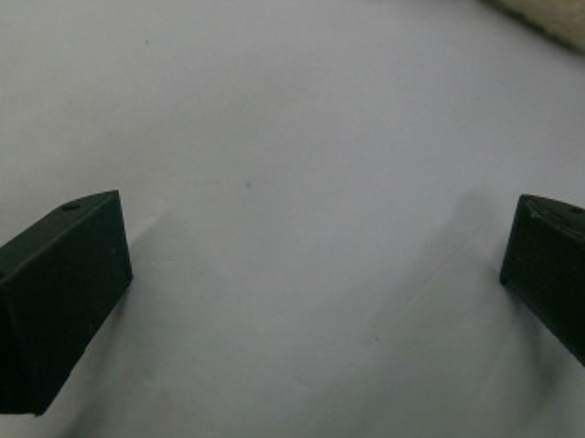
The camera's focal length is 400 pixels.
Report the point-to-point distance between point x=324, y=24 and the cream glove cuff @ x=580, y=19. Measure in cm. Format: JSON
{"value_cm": 8.0}

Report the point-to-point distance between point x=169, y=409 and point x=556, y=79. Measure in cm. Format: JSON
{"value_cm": 14.6}

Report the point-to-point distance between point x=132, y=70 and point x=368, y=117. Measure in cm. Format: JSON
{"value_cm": 7.4}

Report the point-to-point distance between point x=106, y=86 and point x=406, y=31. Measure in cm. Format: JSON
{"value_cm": 9.8}

